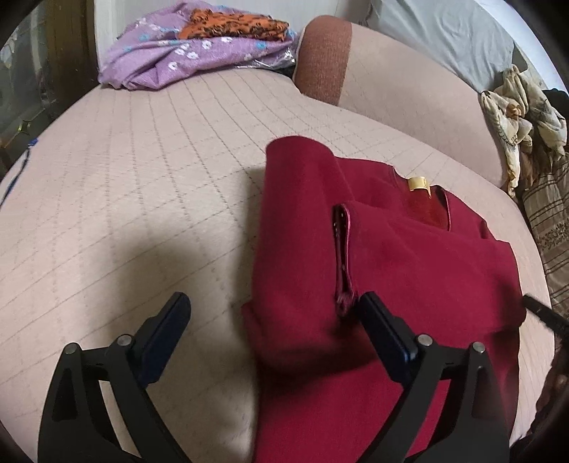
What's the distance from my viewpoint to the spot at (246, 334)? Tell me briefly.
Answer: I'd estimate 124 mm.
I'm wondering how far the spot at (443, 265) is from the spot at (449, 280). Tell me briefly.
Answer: Estimated: 15 mm.
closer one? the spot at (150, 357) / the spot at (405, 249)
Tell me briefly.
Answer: It's the spot at (150, 357).
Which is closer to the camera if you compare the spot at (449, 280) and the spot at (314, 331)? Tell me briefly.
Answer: Going with the spot at (314, 331).
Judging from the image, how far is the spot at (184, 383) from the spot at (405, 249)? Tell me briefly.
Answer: ~173 mm
